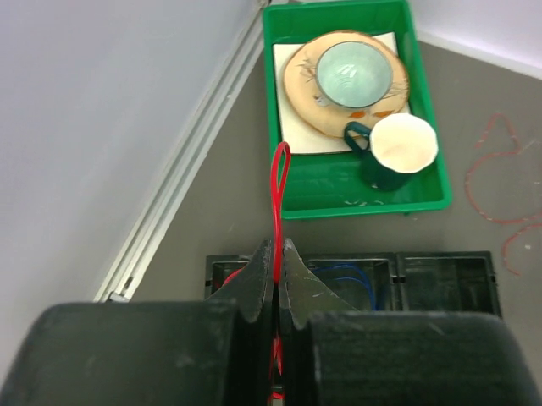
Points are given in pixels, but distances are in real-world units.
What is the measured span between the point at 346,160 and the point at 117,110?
342mm

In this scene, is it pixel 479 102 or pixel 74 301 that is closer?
pixel 74 301

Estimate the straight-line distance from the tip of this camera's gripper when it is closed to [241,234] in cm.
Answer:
36.8

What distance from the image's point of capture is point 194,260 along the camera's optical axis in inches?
19.87

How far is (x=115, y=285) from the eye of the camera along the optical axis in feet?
1.70

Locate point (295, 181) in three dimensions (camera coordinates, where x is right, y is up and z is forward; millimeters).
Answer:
(33, 35, 529)

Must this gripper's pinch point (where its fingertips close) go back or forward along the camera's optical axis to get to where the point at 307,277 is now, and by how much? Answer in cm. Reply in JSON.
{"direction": "back", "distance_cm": 5.3}

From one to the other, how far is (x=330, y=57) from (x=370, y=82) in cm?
7.2

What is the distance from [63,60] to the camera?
0.33 meters

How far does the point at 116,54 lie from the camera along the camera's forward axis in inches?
15.22

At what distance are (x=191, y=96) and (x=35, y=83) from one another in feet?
0.95

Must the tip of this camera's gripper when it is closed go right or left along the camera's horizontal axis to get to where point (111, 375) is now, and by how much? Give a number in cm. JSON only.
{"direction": "left", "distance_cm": 1.6}

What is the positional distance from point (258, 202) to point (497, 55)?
1.662 ft

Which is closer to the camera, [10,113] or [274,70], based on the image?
[10,113]

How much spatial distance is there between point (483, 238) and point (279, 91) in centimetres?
39.4

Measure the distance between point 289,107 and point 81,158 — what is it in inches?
12.33

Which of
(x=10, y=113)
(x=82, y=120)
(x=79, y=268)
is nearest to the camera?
(x=10, y=113)

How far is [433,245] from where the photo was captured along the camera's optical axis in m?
0.50

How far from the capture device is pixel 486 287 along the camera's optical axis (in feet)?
1.35

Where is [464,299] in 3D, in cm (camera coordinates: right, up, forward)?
(26.4, -13.3, 45.7)

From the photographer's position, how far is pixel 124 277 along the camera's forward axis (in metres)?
0.52

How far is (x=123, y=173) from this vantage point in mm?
484

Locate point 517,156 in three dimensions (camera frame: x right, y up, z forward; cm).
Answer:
(39.3, 7.6, 53.2)

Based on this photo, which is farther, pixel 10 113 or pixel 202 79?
pixel 202 79

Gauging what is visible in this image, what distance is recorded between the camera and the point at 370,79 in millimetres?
496

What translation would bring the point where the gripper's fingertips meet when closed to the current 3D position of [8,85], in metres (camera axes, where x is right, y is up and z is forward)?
(-0.235, 0.123, 0.138)

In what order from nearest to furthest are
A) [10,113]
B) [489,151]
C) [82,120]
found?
[10,113]
[82,120]
[489,151]
